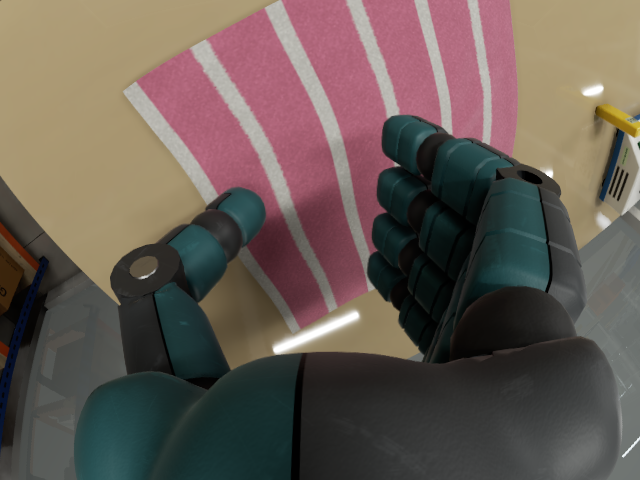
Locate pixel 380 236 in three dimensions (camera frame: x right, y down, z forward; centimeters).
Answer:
(3.3, -0.2, 17.1)

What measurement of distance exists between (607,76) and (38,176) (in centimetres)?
62.9

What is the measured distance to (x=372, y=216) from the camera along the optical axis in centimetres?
28.5

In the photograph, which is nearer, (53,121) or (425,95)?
(53,121)

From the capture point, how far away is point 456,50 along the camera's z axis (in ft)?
0.661

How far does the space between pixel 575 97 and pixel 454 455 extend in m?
0.433

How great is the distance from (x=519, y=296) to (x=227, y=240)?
123 mm

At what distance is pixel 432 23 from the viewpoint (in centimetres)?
18.3

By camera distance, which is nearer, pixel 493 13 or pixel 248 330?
pixel 493 13

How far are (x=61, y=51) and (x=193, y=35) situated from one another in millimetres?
86

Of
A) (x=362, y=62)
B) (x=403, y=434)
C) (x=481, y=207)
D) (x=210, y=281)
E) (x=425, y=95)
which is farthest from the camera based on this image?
(x=425, y=95)

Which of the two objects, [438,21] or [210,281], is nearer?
[210,281]

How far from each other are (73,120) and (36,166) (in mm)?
48

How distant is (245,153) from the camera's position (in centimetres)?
21.0

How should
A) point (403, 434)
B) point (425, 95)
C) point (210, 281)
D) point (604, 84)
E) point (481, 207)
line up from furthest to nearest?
point (604, 84) → point (425, 95) → point (210, 281) → point (481, 207) → point (403, 434)

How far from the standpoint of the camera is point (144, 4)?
126 millimetres

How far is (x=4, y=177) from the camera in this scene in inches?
5.75

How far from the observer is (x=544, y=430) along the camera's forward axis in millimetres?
27

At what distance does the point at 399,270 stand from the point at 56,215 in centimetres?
25.0

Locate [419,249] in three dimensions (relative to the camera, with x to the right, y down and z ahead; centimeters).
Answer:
(4.9, 0.5, 15.2)

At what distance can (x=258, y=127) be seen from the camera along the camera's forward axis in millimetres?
201

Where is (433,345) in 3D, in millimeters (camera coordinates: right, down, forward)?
(43, 40, 110)

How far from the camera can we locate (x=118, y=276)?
106mm
